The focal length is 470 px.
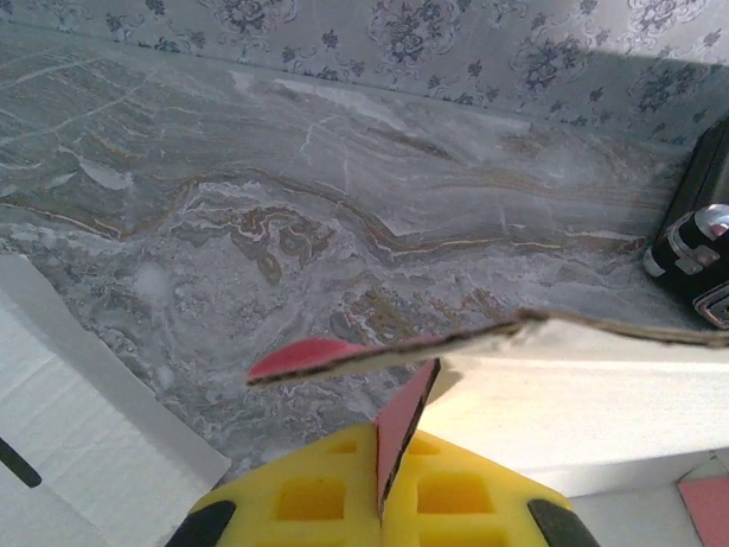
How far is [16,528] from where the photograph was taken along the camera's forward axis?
0.469ft

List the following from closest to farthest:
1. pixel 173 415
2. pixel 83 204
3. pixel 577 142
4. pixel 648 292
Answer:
1. pixel 173 415
2. pixel 83 204
3. pixel 648 292
4. pixel 577 142

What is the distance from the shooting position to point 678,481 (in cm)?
20.1

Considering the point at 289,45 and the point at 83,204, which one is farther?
the point at 289,45

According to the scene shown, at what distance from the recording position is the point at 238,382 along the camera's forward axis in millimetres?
208

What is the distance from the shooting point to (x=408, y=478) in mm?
69

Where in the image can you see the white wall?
(603, 396)

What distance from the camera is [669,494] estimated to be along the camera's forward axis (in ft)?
0.66

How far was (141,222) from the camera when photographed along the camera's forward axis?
0.24 m

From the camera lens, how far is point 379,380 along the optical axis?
0.741 ft

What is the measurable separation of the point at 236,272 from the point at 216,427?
7.7 cm

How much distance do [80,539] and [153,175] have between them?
0.18m

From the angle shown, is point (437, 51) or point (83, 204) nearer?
point (83, 204)

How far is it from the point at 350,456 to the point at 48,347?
144 millimetres

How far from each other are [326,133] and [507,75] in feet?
0.55

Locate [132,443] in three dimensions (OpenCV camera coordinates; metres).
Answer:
(-0.081, 0.059, 0.162)

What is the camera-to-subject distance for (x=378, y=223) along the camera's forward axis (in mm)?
277

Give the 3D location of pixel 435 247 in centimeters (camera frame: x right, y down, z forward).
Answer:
(4.3, -1.6, 27.9)
